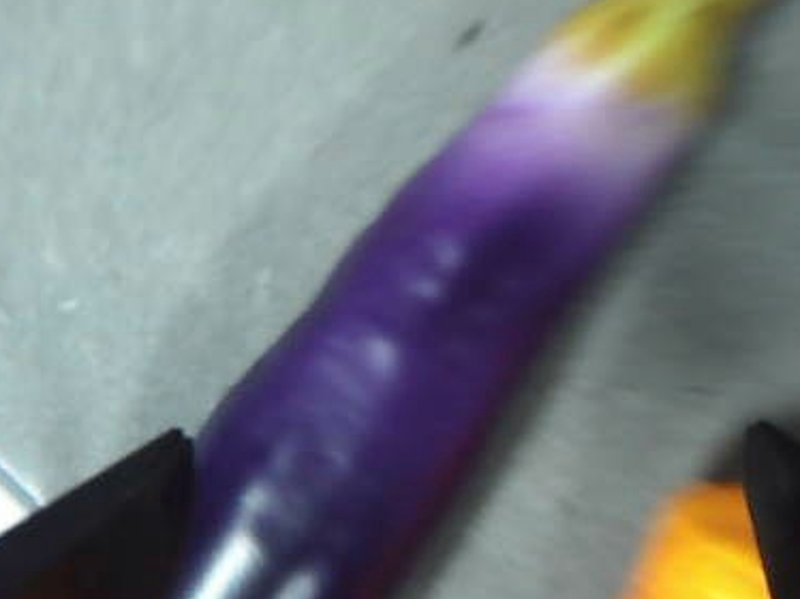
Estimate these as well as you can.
What distance along the pointing axis separates the jaws from the eggplant at (x=334, y=454)? (in cm) Return JSON. -> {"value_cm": 5}
The eggplant at (x=334, y=454) sits on which side of the fingers, left or right? Return JSON. -> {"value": "left"}
